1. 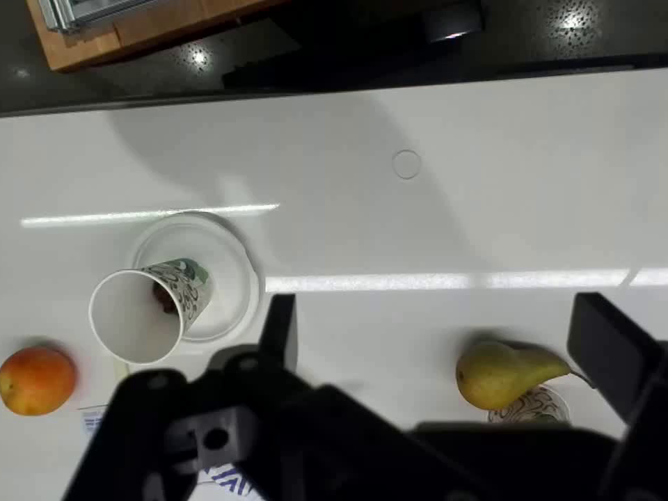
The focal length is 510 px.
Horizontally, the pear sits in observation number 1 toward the right.
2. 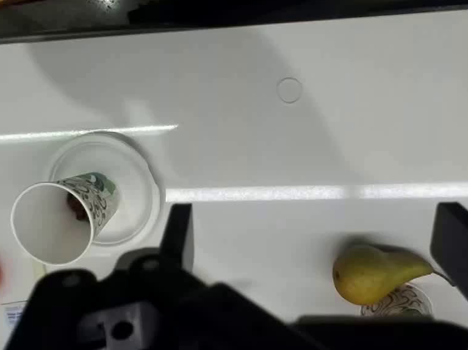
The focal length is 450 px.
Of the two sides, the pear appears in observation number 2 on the right.
